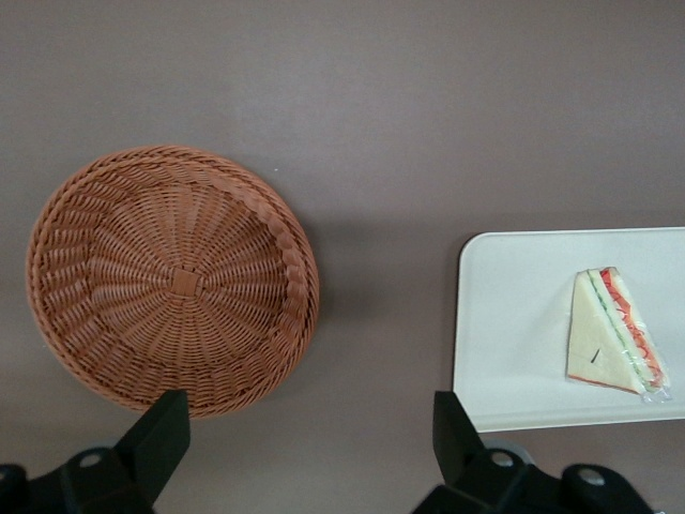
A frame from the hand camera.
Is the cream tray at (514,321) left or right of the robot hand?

Looks like right.

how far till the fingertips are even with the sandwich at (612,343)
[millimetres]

279 mm ahead.

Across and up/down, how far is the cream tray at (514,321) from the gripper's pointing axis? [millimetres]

Move the gripper 224 mm right and 79 mm down.

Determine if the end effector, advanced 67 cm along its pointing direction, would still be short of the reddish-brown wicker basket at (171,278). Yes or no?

No

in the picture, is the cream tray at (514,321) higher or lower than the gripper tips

In the picture, the cream tray at (514,321) appears higher than the gripper tips.

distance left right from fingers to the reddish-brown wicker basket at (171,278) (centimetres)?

From here, 18.0 cm left.

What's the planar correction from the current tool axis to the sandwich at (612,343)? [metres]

In gripper coordinates, pointing the fingers straight at the sandwich at (612,343) calls for a shift of 0.308 m right and 0.084 m down.

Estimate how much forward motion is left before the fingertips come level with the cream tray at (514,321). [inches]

Roughly 13.5 in.

